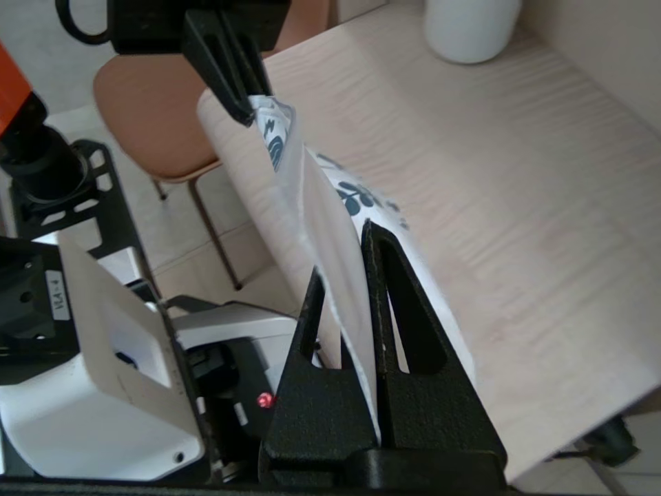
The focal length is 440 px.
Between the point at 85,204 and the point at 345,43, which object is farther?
the point at 85,204

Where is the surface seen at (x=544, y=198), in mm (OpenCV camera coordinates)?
(188, -44, 391)

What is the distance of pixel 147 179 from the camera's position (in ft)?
4.740

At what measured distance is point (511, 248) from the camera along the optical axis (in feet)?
1.215

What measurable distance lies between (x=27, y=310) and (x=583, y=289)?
40.1 centimetres

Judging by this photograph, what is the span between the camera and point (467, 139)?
16.93 inches

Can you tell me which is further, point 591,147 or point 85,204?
point 85,204

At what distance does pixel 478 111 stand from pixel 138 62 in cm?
84.4

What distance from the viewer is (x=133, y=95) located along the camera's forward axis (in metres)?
0.933

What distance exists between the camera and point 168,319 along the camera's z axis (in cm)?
59.1

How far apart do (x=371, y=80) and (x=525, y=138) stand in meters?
0.169

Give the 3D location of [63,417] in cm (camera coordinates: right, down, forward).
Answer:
(-18.2, 11.6, 29.5)

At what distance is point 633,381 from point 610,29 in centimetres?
31.0

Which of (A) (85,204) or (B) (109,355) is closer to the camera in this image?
(B) (109,355)

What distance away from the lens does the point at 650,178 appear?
387 mm

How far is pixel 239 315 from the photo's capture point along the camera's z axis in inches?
36.17

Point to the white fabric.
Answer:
[326, 226]

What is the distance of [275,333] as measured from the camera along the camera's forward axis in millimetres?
897
